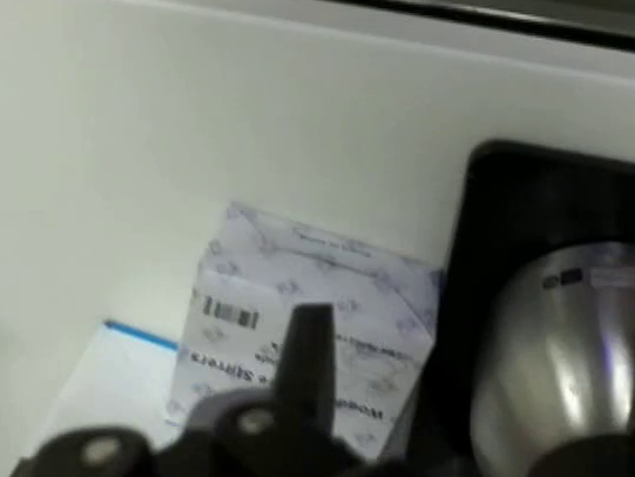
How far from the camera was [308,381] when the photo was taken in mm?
129

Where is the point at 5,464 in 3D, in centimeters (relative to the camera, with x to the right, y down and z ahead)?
(-26.1, 19.1, 75.7)

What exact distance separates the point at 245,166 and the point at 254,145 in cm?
1.6

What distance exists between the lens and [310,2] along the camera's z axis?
1.618ft

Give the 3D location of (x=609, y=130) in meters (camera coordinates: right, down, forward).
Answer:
(0.161, -0.059, 0.460)

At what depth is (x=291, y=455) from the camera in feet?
0.36

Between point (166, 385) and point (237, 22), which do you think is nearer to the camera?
point (237, 22)

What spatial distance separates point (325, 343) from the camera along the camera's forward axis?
0.463 ft

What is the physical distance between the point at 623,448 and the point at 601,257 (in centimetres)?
11.7

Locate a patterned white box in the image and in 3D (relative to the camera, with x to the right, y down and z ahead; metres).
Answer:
(367, 341), at (0.030, 0.060, 0.504)

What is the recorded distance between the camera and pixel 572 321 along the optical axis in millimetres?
457

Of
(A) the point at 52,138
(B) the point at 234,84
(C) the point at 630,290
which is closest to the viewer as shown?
(C) the point at 630,290

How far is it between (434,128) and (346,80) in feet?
0.18

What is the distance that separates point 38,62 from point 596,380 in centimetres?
36.1

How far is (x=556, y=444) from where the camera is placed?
0.43 meters

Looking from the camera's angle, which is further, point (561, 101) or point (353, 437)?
point (353, 437)

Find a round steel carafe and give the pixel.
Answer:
[555, 368]

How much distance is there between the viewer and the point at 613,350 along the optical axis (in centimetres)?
43.5

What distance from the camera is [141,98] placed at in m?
0.52
